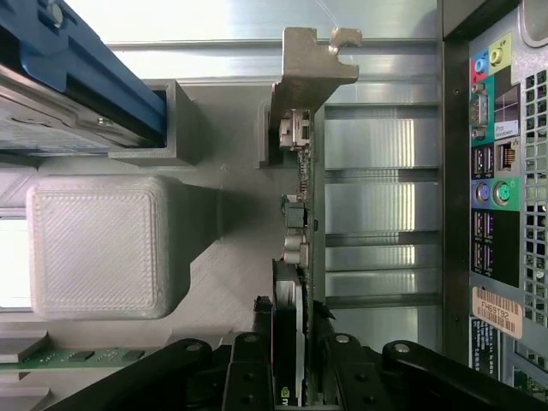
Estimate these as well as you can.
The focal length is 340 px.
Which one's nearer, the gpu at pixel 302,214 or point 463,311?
the gpu at pixel 302,214
